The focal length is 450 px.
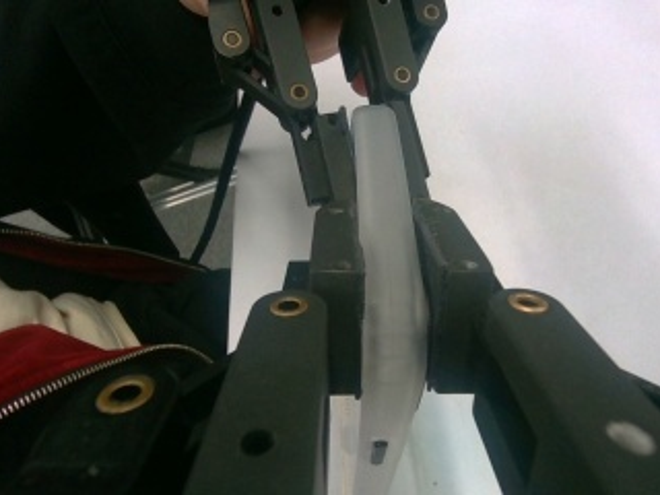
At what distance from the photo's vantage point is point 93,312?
0.342 m

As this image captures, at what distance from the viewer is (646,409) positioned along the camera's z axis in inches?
2.02

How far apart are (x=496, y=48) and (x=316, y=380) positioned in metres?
0.374

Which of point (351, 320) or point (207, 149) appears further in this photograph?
point (207, 149)

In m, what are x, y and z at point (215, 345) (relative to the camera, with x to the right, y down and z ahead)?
(-0.084, 0.073, 0.334)

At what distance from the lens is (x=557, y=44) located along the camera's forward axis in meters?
0.335

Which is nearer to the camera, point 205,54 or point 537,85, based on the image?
point 205,54

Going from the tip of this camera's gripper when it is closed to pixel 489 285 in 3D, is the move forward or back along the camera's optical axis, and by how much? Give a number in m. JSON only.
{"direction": "back", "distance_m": 0.035}

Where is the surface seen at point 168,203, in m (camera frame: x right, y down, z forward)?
(-0.555, -0.152, 1.564)

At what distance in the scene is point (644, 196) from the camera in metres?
0.244

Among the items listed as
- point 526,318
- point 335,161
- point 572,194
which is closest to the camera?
point 526,318

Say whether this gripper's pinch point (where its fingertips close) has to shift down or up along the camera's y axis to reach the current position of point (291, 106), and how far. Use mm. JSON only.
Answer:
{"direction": "up", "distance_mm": 47}

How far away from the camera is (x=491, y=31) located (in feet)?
1.219

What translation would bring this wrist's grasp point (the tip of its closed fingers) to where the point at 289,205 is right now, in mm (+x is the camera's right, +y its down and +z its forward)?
(-44, -41, 233)

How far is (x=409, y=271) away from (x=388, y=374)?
21 mm

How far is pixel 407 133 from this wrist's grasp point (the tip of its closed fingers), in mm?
48

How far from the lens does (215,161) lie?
147.5 centimetres

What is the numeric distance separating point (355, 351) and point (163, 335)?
305mm

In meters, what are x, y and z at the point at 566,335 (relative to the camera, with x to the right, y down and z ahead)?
(0.035, 0.013, 0.065)

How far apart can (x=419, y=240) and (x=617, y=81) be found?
29.1 cm

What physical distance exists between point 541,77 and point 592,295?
0.181 m

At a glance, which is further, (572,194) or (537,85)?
(537,85)

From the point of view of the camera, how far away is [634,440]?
0.047 m

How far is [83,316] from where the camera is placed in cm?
33.2

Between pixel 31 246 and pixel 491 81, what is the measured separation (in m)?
0.365

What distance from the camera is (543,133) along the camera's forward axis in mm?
294

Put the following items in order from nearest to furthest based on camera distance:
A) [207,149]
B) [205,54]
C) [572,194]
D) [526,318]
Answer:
1. [526,318]
2. [205,54]
3. [572,194]
4. [207,149]
